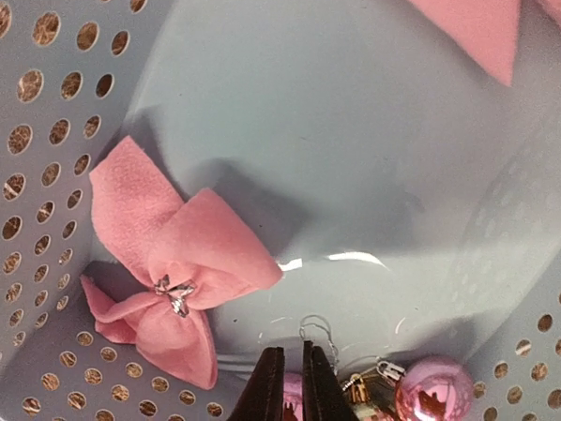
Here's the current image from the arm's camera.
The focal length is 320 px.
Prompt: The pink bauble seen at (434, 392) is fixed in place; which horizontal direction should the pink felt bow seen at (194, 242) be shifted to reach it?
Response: right

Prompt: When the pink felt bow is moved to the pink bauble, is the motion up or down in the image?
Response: down

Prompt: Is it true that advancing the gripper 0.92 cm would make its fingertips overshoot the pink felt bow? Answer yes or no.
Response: No.

